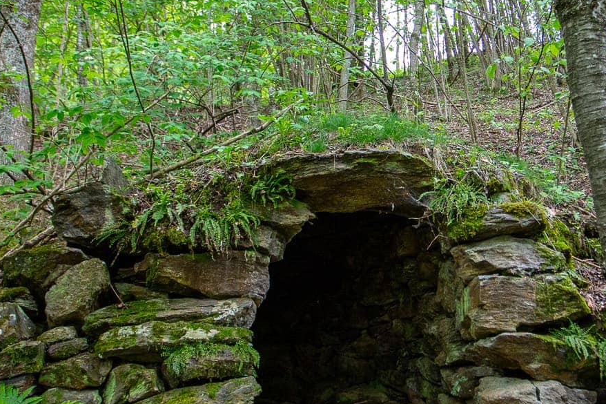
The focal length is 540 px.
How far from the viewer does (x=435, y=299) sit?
5.35 metres

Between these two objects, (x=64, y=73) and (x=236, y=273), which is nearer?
(x=236, y=273)

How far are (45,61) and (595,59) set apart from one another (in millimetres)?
7532

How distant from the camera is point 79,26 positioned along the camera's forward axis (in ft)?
29.2

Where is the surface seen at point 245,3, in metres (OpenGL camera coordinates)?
(-0.49, 2.06, -5.93)

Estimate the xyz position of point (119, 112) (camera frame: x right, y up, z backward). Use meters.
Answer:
(-1.33, 0.71, -4.79)

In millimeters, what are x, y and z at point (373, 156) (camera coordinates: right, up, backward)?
(680, 401, -4713)

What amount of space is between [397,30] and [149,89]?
143 inches

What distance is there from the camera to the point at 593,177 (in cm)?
304

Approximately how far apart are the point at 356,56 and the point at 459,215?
6.86 ft

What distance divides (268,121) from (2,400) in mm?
3156

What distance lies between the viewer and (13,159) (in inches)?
207

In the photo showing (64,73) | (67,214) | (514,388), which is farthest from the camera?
(64,73)

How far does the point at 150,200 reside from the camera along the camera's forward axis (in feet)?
15.8

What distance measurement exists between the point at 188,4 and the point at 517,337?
5.77 meters

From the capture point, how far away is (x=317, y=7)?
769cm

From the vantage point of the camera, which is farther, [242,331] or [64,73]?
[64,73]

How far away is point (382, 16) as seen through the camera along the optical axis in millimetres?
7727

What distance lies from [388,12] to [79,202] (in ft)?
20.1

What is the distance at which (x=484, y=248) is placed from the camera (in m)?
4.39

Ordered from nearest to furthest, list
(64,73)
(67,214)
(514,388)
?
(514,388) < (67,214) < (64,73)

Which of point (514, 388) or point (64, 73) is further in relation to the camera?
point (64, 73)

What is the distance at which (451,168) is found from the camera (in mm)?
4764
